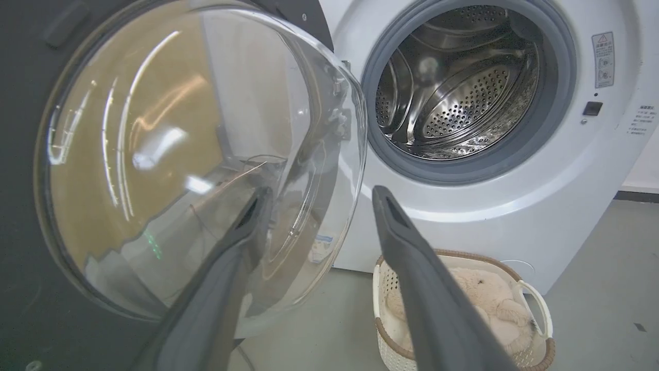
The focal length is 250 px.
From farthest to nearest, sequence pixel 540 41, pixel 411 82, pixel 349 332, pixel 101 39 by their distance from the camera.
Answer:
1. pixel 411 82
2. pixel 349 332
3. pixel 540 41
4. pixel 101 39

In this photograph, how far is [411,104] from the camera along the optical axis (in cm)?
79.6

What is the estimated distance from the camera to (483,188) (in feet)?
1.620

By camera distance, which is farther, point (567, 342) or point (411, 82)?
point (411, 82)

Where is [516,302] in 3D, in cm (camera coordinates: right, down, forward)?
(36.5, 23.7, 47.3)

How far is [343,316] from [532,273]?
447 millimetres

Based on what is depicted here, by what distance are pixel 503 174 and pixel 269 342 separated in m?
0.609

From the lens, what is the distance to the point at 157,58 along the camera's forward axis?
166mm

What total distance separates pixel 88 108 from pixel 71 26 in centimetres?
4.5

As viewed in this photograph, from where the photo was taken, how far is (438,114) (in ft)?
2.605

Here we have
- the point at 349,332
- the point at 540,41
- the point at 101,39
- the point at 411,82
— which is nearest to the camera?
the point at 101,39

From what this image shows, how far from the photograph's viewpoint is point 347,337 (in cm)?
56.7

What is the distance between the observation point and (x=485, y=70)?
0.692 m

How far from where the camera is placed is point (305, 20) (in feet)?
0.952

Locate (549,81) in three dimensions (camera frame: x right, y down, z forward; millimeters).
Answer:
(352, -157, 385)

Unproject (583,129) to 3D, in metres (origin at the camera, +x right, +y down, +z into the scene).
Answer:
(0.426, -0.084, 0.399)

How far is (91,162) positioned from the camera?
15.3 centimetres

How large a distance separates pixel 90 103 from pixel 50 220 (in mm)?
74

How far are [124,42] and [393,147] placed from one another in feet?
1.434

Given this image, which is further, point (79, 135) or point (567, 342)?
point (567, 342)

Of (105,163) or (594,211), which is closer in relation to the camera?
(105,163)

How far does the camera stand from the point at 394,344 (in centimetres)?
41.0

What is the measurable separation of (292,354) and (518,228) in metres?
0.546
